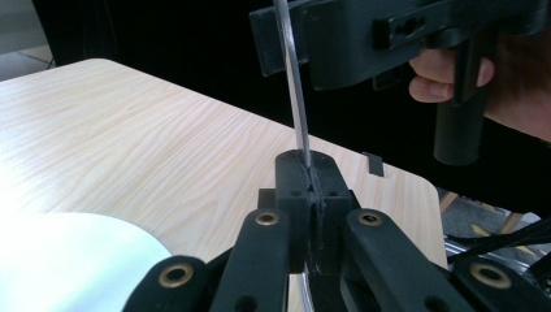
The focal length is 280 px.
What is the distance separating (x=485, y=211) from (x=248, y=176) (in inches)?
63.46

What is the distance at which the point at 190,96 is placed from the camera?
1.482 feet

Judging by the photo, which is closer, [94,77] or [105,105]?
[105,105]

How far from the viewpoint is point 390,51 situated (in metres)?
0.082

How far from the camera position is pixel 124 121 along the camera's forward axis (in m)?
0.367

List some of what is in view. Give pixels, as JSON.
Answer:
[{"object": "steel strip", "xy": [295, 98]}]

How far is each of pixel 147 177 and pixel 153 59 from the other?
1036 millimetres

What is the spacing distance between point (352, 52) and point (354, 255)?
5.2 centimetres

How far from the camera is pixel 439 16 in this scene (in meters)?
0.083

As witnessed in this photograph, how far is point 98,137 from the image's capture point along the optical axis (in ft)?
1.095

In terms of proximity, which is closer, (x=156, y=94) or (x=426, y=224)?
(x=426, y=224)

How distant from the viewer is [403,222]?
1.045 ft

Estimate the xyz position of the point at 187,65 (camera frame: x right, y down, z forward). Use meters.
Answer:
(-0.352, -0.363, 1.128)

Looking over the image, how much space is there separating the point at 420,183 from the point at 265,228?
0.374 metres

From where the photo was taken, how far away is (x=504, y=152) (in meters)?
1.100

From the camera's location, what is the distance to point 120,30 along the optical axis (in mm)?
1141

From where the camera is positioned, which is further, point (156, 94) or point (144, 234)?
point (156, 94)

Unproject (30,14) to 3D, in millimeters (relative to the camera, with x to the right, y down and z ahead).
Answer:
(-1140, -657, 1305)
